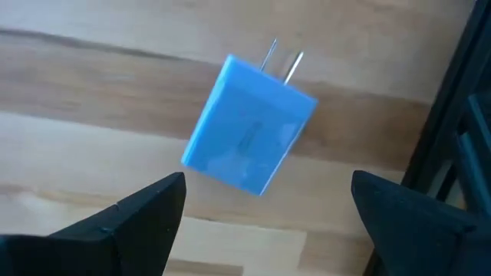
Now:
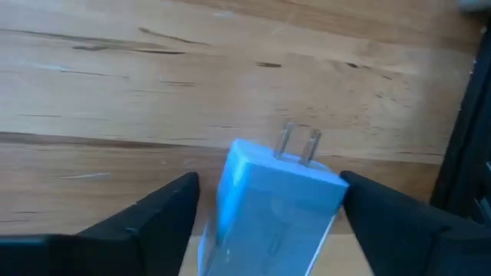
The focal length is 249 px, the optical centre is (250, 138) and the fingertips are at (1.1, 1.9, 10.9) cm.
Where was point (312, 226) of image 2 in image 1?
[282, 131]
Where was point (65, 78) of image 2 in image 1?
out of view
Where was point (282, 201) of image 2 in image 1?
[258, 103]
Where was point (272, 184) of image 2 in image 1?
[250, 83]
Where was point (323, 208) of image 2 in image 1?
[293, 117]
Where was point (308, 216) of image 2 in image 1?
[279, 122]
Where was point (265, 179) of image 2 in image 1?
[244, 78]
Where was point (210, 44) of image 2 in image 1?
out of view
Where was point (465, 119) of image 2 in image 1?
[460, 56]
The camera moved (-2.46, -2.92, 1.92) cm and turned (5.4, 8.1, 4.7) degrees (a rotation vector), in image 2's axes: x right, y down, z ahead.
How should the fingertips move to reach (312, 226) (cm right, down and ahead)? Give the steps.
Match in image 1: (282, 131)
Lens distortion: small
With the camera's turn undone = (282, 131) rotated by (-5.4, -8.1, -4.7) degrees = (247, 153)
Parallax in y = 153 - 226 = -73 px
Pixels from centre = 153 - 138 = 15 px
Depth = (focal length * move down - pixels from centre * move ahead) / parallax = (249 * (-2.92) - 15 * 1.92) / (-73) = (-727.08 - 28.8) / (-73) = -755.88 / (-73) = 10.4 cm
Right of the camera = (x - centre x) * depth / focal length = (312 - 250) * 10.4 / 249 = 2.6 cm
Down from the camera = (y - centre y) * depth / focal length = (226 - 138) * 10.4 / 249 = 3.7 cm
From the fingertips = (right, down, depth) - fingertips = (2.6, 3.7, 10.4) - (1.1, 1.9, 10.9) = (1.5, 1.8, -0.5) cm
Between the fingers? maybe
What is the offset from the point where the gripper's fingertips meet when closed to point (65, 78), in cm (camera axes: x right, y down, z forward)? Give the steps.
Match in image 1: out of view, so can't triangulate
Depth by eye ~ 9.3 cm
Right of the camera = (x - centre x) * depth / focal length = (65 - 250) * 9.3 / 249 = -6.9 cm
Down from the camera = (y - centre y) * depth / focal length = (78 - 138) * 9.3 / 249 = -2.2 cm
From the fingertips = (right, down, depth) - fingertips = (-6.9, -2.2, 9.3) - (1.1, 1.9, 10.9) = (-8.0, -4.1, -1.6) cm
Between the fingers? no
